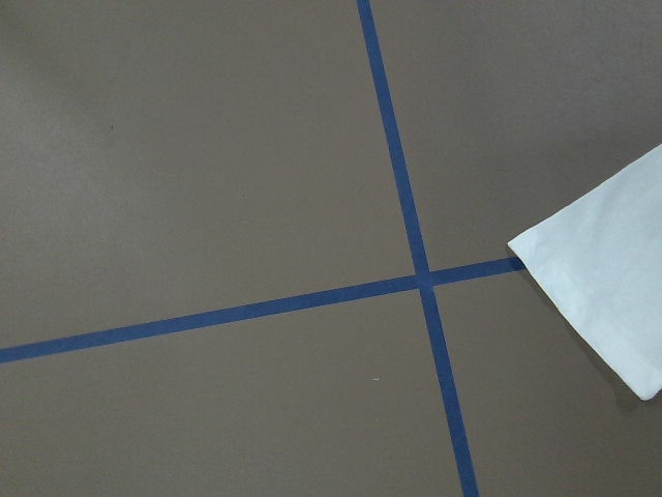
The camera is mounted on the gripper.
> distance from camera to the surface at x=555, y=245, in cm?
33.1 cm.
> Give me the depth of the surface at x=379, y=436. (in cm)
31.4 cm.
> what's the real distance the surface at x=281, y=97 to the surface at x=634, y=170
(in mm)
261 mm.
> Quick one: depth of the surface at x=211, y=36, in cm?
38.0 cm.
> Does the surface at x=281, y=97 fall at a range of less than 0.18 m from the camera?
No.
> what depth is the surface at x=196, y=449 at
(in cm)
31.7 cm.
